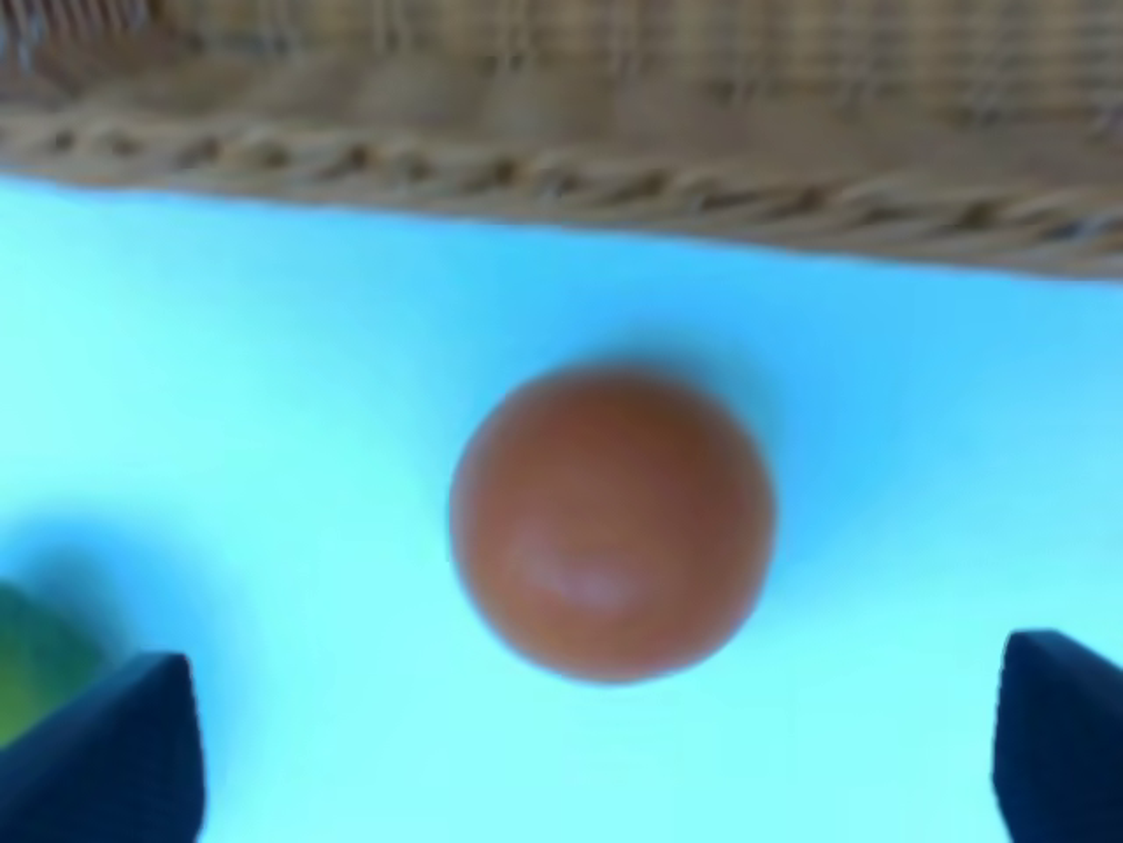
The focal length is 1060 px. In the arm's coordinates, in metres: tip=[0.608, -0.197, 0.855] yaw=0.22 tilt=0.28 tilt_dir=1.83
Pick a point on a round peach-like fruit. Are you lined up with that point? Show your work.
Round peach-like fruit: pixel (613, 520)
Spot straight below the gripper: (590, 553)
Offset right in the picture ≈ 0.004 m
Offset up in the picture ≈ 0.005 m
Picture right, in the arm's axes = (cos(yaw), sin(yaw)) = (cos(0.22), sin(0.22)) = (0.976, 0.218)
Picture up, in the arm's axes = (-sin(yaw), cos(yaw)) = (-0.218, 0.976)
Move = offset right · picture right + offset up · picture up = 0.004 · (0.976, 0.218) + 0.005 · (-0.218, 0.976) = (0.003, 0.006) m
Goal = tip + move = (0.608, -0.197) + (0.003, 0.006) = (0.611, -0.191) m
Length of the move = √(0.003² + 0.006²) = 0.007 m
Lined up (within 0.02 m)? 0.007 < 0.02, so yes
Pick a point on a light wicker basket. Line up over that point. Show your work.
Light wicker basket: pixel (562, 167)
Spot straight below the gripper: (590, 553)
Offset right in the picture ≈ -0.005 m
Offset up in the picture ≈ 0.067 m
Picture right, in the arm's axes = (cos(yaw), sin(yaw)) = (cos(0.22), sin(0.22)) = (0.976, 0.218)
Picture up, in the arm's axes = (-sin(yaw), cos(yaw)) = (-0.218, 0.976)
Move = offset right · picture right + offset up · picture up = -0.005 · (0.976, 0.218) + 0.067 · (-0.218, 0.976) = (-0.019, 0.064) m
Goal = tip + move = (0.608, -0.197) + (-0.019, 0.064) = (0.589, -0.133) m
Length of the move = √((-0.019)² + 0.064²) = 0.067 m
Lined up before moving (within 0.02 m)? 0.067 ≥ 0.02, so no
